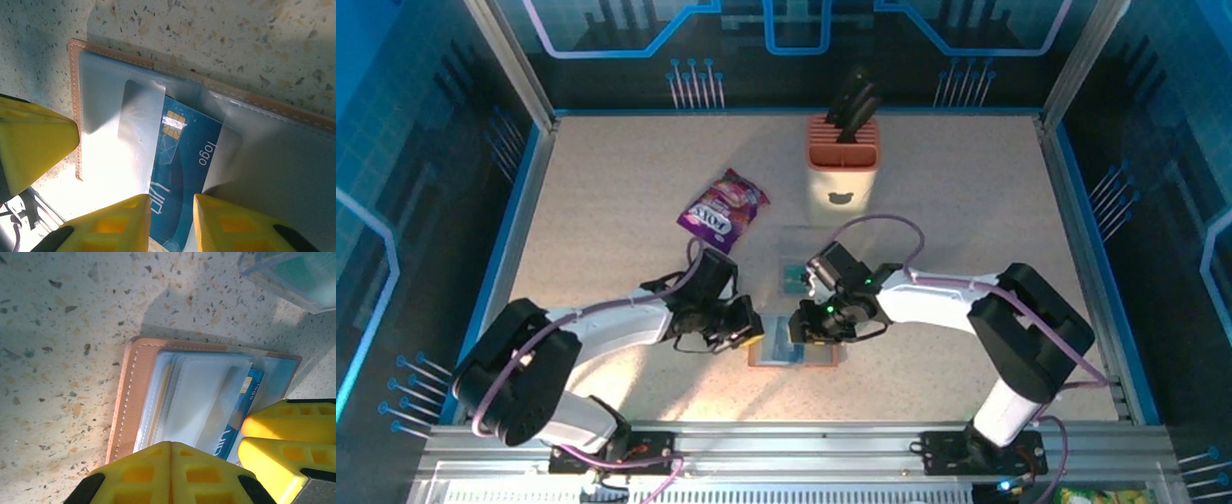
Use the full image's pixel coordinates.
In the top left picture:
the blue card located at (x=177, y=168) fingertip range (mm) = 17
